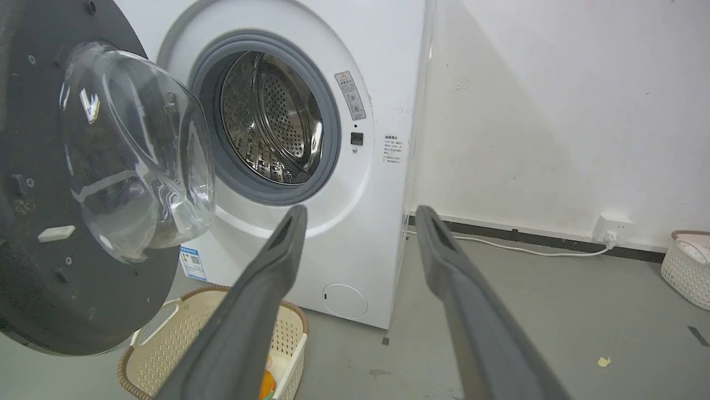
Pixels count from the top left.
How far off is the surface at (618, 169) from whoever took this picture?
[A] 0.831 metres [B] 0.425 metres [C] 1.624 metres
[A] 0.831 metres
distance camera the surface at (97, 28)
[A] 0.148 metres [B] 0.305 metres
[B] 0.305 metres
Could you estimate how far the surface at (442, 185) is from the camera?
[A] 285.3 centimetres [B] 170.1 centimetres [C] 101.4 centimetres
[C] 101.4 centimetres
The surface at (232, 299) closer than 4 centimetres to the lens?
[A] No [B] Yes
[A] No
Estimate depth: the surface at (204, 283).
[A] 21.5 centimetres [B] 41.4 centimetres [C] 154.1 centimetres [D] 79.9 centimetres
[D] 79.9 centimetres
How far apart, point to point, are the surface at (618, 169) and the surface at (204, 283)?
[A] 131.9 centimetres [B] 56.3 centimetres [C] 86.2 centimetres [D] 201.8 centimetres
[A] 131.9 centimetres
